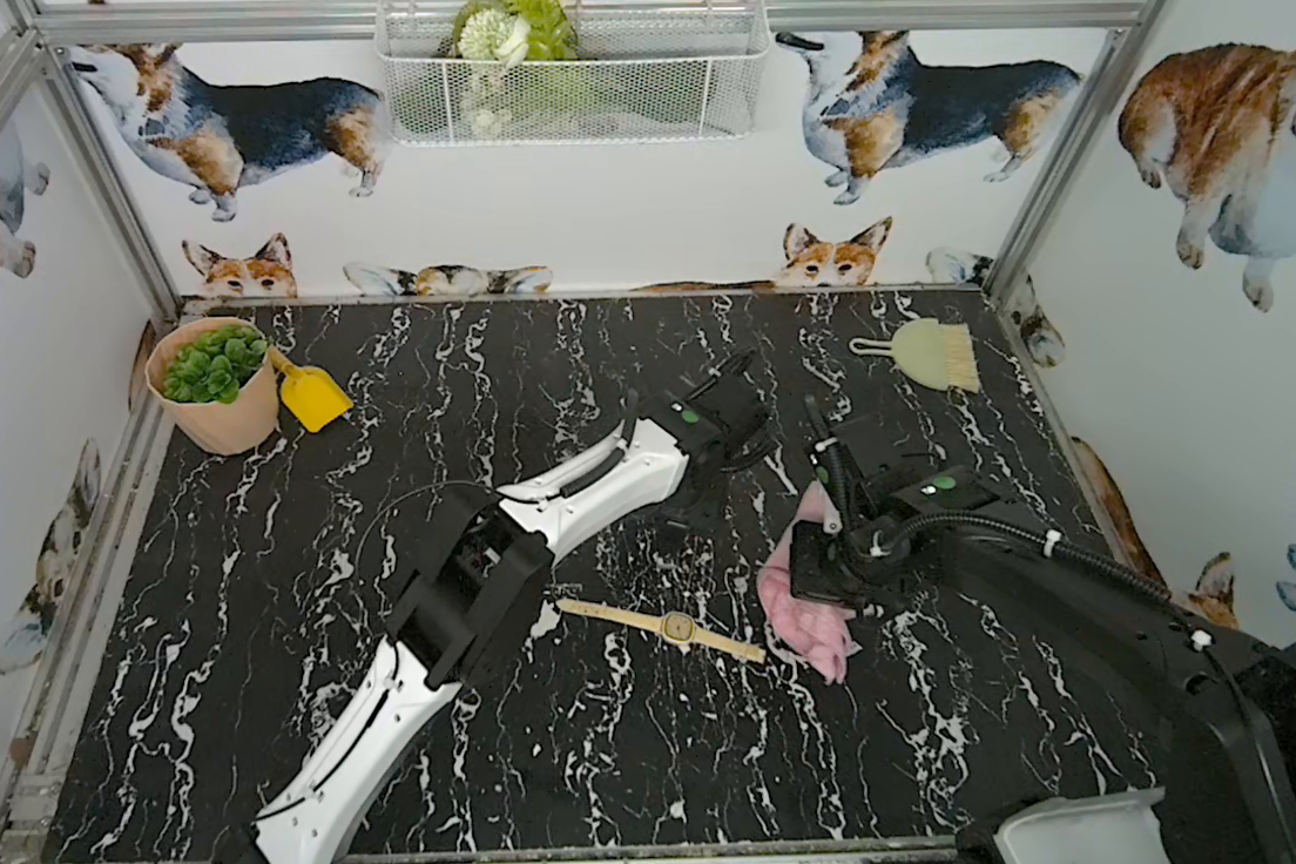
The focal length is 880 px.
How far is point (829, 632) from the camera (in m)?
0.815
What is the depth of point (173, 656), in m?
0.915
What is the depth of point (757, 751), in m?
0.847
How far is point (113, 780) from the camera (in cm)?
83.6
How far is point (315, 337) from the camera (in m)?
1.206
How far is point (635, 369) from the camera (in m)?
1.164
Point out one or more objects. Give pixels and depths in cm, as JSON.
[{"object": "yellow toy shovel", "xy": [310, 392], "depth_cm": 112.0}, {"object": "terracotta pot green plant", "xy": [218, 377], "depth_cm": 96.7}]
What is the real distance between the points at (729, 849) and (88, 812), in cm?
59.5
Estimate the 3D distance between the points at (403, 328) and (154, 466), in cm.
36.1
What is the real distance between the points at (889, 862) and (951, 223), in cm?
80.7
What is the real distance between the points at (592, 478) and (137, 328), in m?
0.841
